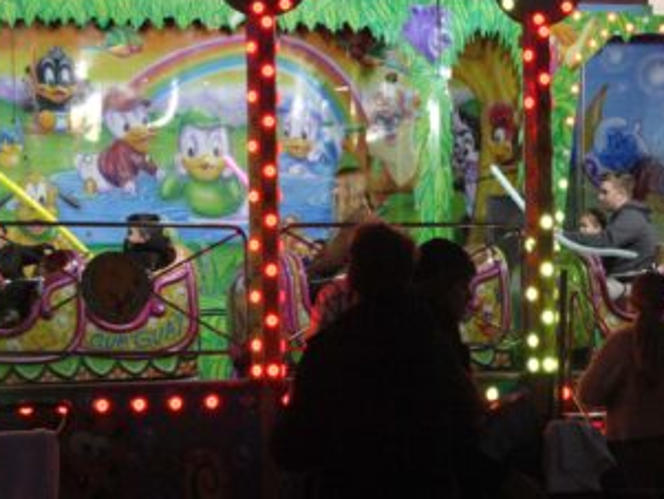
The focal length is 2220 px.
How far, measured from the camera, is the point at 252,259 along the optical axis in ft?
45.2

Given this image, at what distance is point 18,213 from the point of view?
65.5ft

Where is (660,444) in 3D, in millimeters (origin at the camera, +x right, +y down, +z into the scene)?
(1613, 959, 10969)

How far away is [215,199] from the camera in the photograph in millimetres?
20813

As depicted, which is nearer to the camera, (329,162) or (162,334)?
(162,334)

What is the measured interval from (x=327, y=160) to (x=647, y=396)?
412 inches

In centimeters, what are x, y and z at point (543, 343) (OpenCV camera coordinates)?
(137, 61, 1440)

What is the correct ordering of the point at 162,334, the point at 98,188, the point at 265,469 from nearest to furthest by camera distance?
the point at 265,469
the point at 162,334
the point at 98,188

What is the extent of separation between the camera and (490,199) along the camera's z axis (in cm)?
2166

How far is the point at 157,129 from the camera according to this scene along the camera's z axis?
20.7 m

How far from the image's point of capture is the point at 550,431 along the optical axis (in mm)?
8325

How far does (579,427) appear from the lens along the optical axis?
8376mm

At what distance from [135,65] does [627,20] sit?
503 centimetres

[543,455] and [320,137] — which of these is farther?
[320,137]

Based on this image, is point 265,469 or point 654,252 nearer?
point 265,469

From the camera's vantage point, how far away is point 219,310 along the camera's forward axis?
19173 millimetres

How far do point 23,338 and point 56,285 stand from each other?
3.75 ft

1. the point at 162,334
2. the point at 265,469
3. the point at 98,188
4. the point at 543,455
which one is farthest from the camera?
the point at 98,188

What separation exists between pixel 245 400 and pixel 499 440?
6.20 metres

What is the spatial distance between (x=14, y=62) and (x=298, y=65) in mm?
2721

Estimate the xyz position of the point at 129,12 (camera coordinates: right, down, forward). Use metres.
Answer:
(-1.88, -2.19, 20.42)

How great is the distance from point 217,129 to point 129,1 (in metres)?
1.49

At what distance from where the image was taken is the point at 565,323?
14.6m
